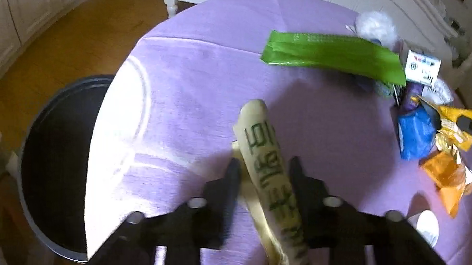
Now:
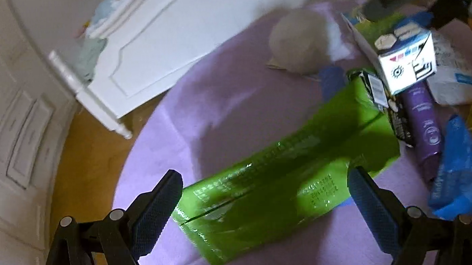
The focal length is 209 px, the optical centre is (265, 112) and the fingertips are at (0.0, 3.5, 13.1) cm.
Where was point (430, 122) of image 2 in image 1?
[414, 99]
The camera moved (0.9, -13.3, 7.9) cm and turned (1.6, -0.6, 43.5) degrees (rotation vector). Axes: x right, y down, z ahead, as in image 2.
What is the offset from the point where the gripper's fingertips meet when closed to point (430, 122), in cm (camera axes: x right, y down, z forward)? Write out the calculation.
Same point in image 1: (414, 99)
Lens distortion: too large to triangulate
Estimated depth ≈ 11.2 cm
Right of the camera ≈ 11.6 cm
Down from the camera ≈ 0.7 cm
Offset = (right, down, depth) − fingertips = (11.6, 0.7, 11.2) − (0.0, 3.5, 13.1) = (11.6, -2.8, -1.9) cm
Is that point where the fingertips would close? no
